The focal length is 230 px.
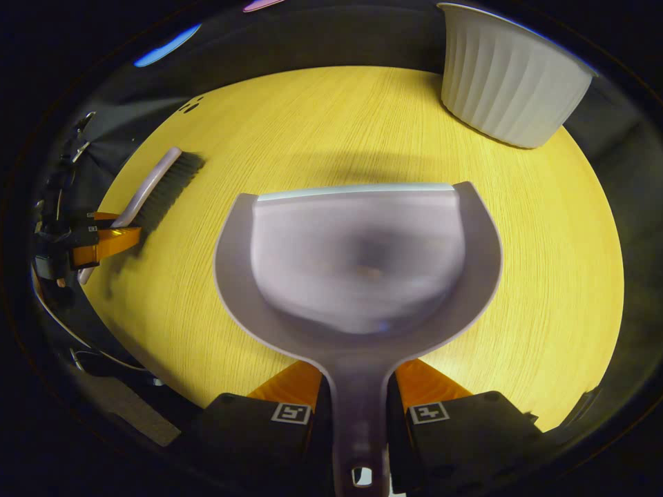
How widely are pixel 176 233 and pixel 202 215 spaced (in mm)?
47

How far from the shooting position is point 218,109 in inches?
12.61

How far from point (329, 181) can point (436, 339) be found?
0.588 ft

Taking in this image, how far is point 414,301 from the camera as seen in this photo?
6.01 inches

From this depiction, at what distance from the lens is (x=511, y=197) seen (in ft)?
0.549

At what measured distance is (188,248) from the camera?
21.2 centimetres

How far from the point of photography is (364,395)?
0.292 ft

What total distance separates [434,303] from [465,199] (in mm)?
101

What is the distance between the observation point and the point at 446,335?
4.31 inches

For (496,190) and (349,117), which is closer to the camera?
(496,190)

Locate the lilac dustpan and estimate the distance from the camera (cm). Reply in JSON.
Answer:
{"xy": [357, 255], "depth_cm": 17.0}

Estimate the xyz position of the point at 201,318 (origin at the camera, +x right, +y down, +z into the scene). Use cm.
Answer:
(-13.3, 7.7, 18.3)

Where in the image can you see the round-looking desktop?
(557,276)

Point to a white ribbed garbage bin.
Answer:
[510, 76]

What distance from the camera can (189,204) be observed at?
234 mm

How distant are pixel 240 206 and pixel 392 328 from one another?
0.558 ft

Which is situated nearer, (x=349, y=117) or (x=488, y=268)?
(x=488, y=268)

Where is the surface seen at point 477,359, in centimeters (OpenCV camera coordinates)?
(11.7, 10.4, 12.9)

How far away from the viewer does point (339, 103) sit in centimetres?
25.3
